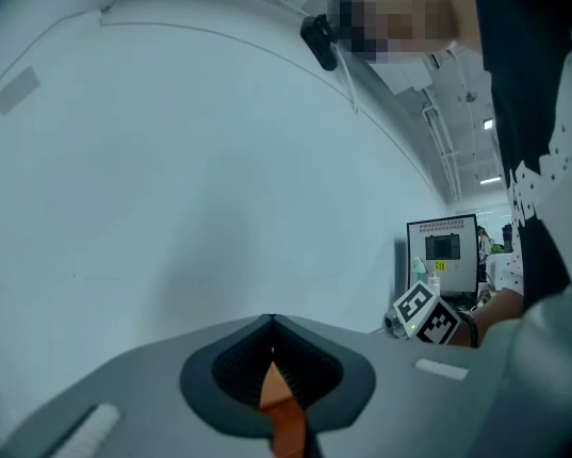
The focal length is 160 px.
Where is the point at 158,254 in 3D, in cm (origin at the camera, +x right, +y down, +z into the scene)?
(-30.8, 5.9, 31.8)

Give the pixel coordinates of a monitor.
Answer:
(442,245)

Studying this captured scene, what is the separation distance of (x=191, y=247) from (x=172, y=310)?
0.552 feet

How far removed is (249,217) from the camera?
46.4 centimetres

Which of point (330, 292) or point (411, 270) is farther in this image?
point (411, 270)

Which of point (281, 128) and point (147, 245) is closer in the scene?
point (147, 245)

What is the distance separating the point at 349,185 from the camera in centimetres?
76.4

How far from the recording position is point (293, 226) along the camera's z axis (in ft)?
1.78

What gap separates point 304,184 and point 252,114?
1.083ft

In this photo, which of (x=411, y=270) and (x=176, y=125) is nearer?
(x=176, y=125)

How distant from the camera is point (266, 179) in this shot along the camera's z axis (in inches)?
20.26

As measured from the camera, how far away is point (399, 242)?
1031 mm

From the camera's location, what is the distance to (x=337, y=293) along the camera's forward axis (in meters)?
0.61

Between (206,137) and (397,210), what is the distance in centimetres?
126.3

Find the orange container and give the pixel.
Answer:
(284,416)

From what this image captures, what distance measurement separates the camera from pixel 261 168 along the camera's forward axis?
510 mm

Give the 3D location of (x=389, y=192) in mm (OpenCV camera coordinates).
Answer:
(731, -262, 1039)

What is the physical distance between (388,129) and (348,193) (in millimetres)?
1294

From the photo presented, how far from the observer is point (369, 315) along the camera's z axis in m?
0.73
